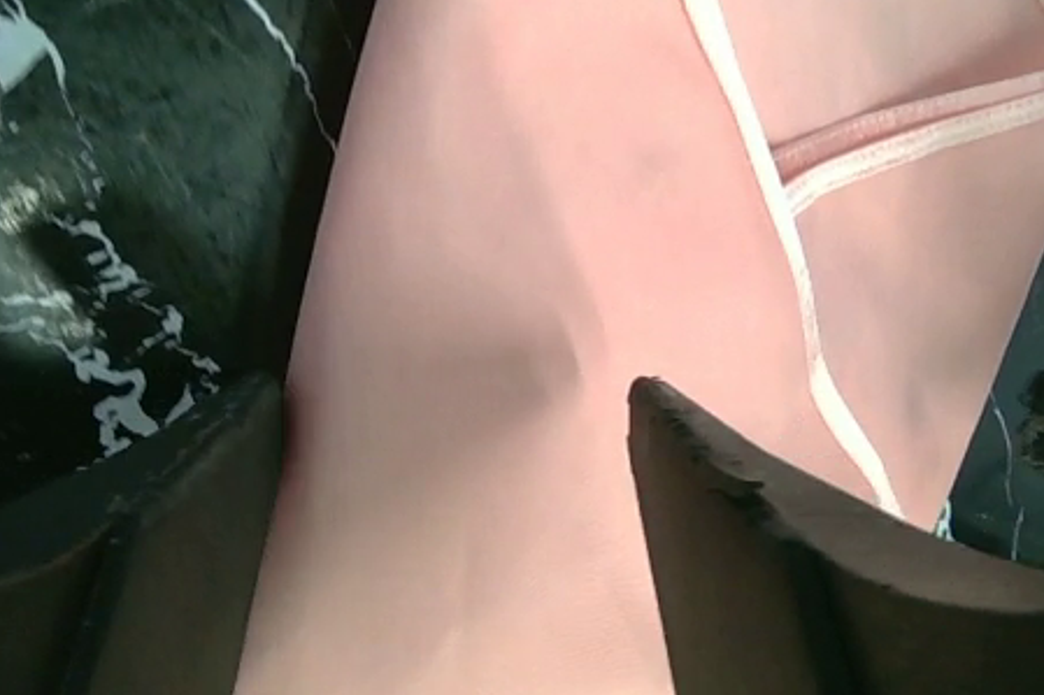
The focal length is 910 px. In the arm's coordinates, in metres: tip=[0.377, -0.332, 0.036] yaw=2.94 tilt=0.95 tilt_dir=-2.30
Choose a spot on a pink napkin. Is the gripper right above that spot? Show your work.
Pink napkin: pixel (733, 73)
Going straight down, the gripper lands at: (441, 393)
Gap right in the picture: about 0.069 m
Gap up in the picture: about 0.059 m
Picture right, in the arm's axes = (cos(yaw), sin(yaw)) = (cos(2.94), sin(2.94)) = (-0.980, 0.200)
Picture up, in the arm's axes = (-sin(yaw), cos(yaw)) = (-0.200, -0.980)
Move = gap right * picture right + gap up * picture up = 0.069 * (-0.980, 0.200) + 0.059 * (-0.200, -0.980) = (-0.079, -0.044) m
Target = tip + move = (0.377, -0.332) + (-0.079, -0.044) = (0.298, -0.376) m
Distance to move = sqrt((-0.079)^2 + (-0.044)^2) = 0.090 m
Lined up (within 0.02 m)? 0.090 >= 0.02, so no
